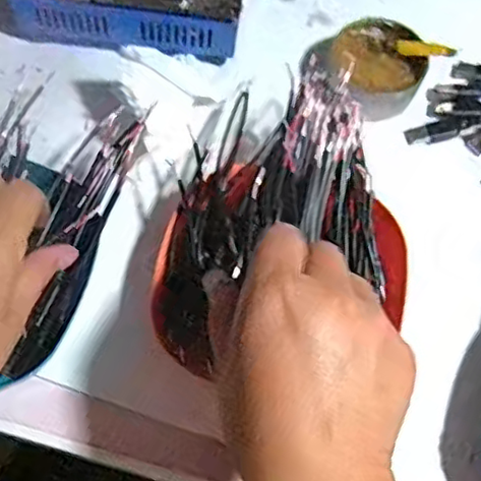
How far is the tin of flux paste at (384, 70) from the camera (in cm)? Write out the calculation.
Edges: (347, 25), (405, 109)
Physical size ≈ 6.8 cm
Size in pixels = √((405 - 347)² + (109 - 25)²) = 102 px
Focal length ≈ 650 px
Depth = focal length × physical size / size in pixels = 650 × 6.8 / 102 = 43.3 cm
